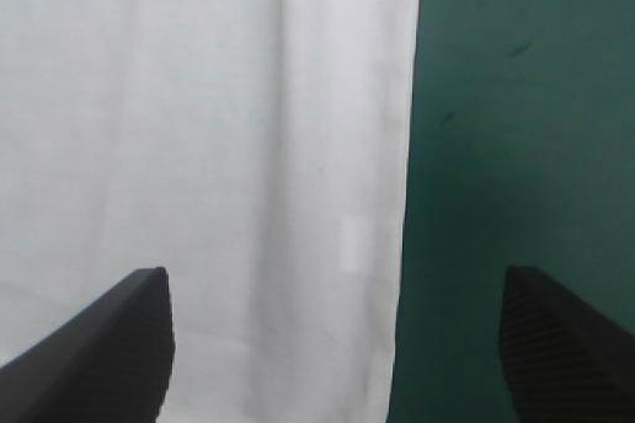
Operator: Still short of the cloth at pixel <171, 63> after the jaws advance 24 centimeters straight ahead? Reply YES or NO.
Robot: NO
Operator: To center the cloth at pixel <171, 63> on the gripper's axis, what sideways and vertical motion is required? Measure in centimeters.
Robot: Left 5.8 centimeters, then up 2.4 centimeters
